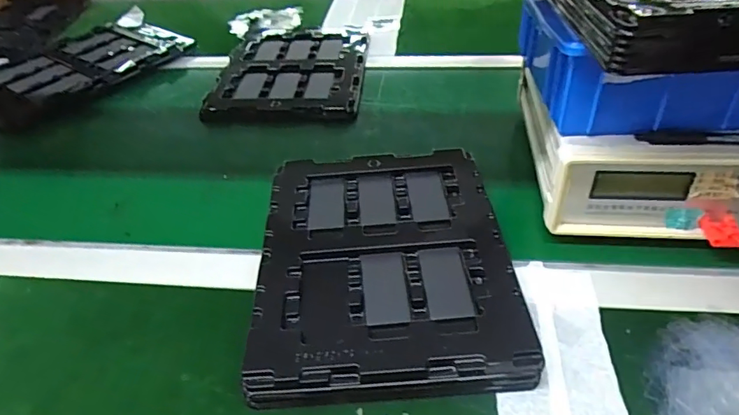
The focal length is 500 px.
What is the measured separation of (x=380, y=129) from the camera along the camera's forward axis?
0.660 metres

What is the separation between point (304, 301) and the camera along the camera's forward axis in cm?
42.2

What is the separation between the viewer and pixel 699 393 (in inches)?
14.23

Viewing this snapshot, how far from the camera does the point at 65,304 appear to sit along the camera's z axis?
1.464ft

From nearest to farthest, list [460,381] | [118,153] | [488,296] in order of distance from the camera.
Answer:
[460,381] → [488,296] → [118,153]

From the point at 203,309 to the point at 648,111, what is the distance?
1.349 feet

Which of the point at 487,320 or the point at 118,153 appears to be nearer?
the point at 487,320

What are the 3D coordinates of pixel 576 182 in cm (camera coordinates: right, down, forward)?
(18.4, -2.2, 44.6)

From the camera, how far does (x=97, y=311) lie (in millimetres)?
438

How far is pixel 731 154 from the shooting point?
0.416 m

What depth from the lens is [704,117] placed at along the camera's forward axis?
42.5cm

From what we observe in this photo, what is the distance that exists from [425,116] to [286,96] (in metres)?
0.201

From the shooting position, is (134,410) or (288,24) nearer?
(134,410)

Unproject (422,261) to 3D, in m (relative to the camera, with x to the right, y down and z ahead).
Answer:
(0.047, 0.048, 0.446)

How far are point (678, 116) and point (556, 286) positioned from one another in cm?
17.6

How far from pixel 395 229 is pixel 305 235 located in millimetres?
86

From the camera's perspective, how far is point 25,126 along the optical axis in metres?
0.796

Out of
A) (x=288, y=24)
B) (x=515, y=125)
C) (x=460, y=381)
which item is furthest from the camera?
(x=288, y=24)

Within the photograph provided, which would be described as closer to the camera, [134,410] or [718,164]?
[134,410]

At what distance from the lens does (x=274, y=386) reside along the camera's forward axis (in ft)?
1.189

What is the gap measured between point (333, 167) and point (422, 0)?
613 mm

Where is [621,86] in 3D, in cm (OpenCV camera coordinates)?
(20.7, -9.9, 41.2)

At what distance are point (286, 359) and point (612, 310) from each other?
0.884 ft
